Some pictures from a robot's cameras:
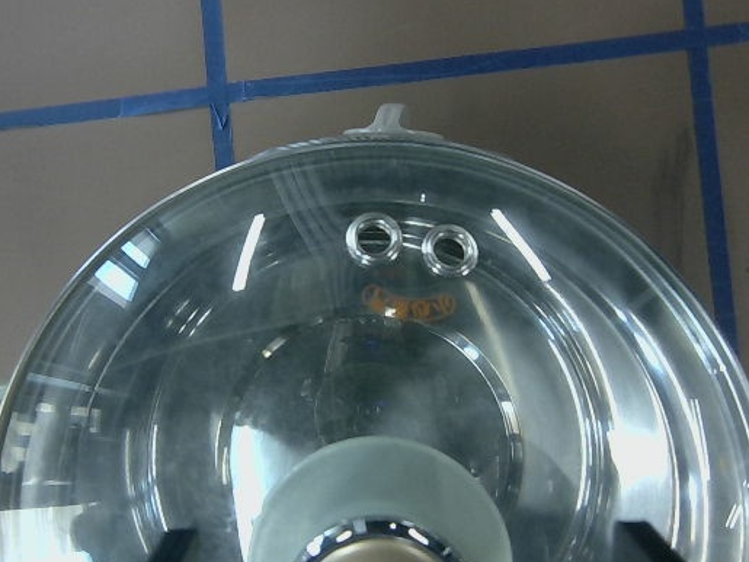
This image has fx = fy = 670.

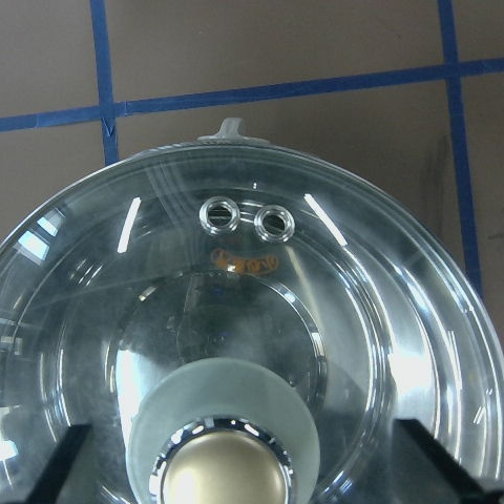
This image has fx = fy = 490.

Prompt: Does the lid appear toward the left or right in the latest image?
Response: right

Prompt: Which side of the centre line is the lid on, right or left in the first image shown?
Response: right

